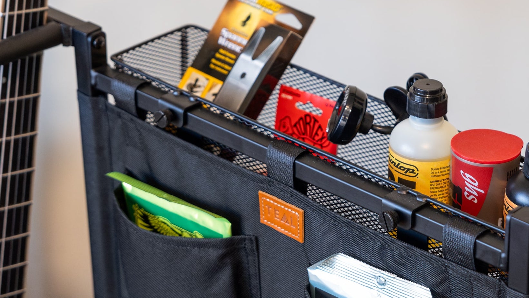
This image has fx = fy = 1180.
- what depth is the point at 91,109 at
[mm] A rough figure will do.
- 1010 mm.
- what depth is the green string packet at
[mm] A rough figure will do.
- 950 mm.
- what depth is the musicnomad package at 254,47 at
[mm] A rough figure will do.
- 983 mm.
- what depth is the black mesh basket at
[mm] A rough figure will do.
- 1023 mm.
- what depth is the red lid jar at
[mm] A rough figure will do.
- 799 mm.
